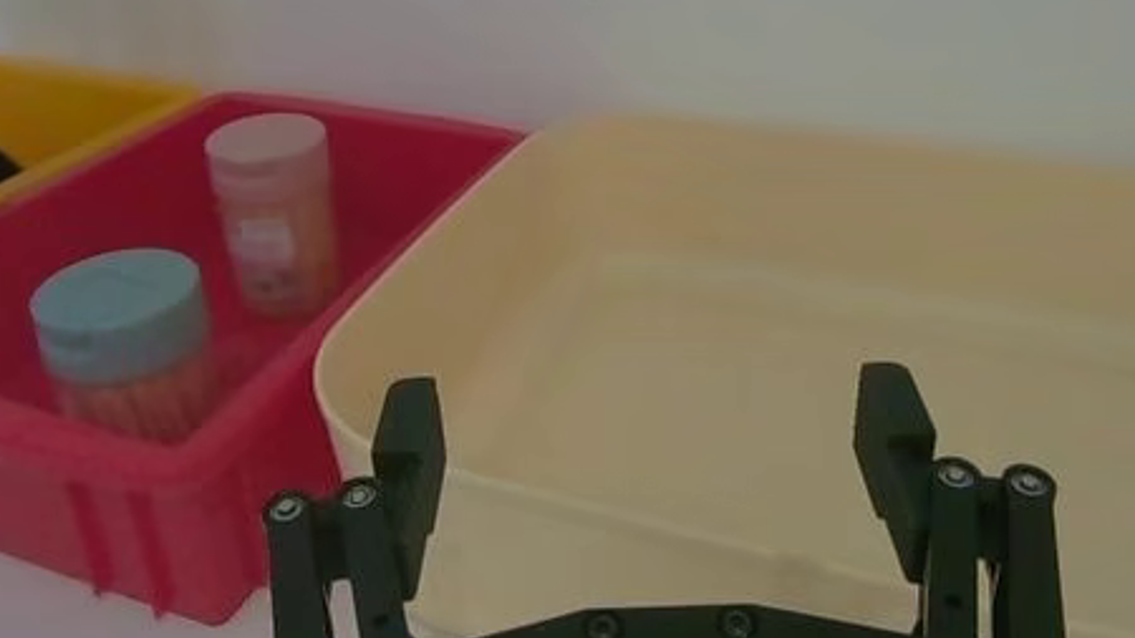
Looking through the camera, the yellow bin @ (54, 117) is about 0.534 m away.
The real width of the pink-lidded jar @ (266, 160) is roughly 0.045 m.
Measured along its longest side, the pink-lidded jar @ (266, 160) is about 0.087 m.
